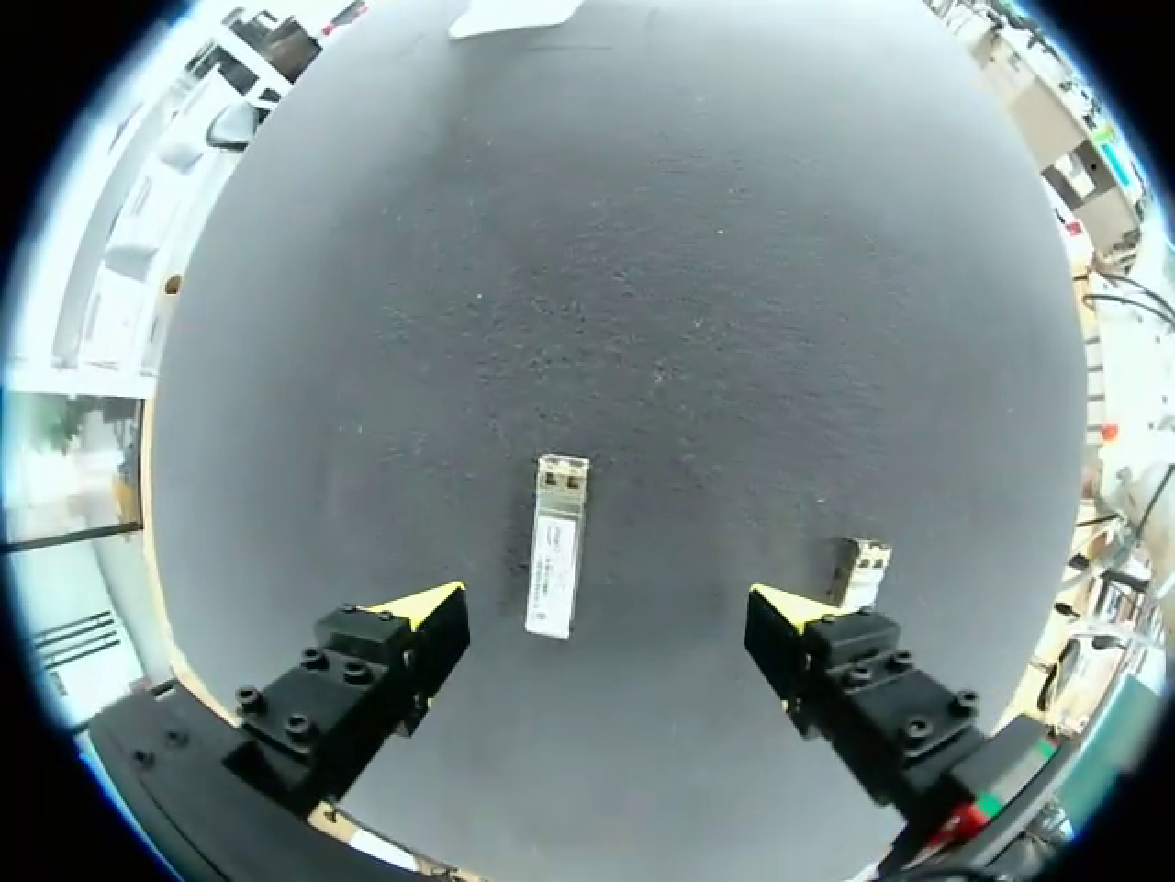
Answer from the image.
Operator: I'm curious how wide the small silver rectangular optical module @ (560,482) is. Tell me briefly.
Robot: Approximately 14 mm.
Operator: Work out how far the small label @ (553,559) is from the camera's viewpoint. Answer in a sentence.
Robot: The depth is 106 mm.
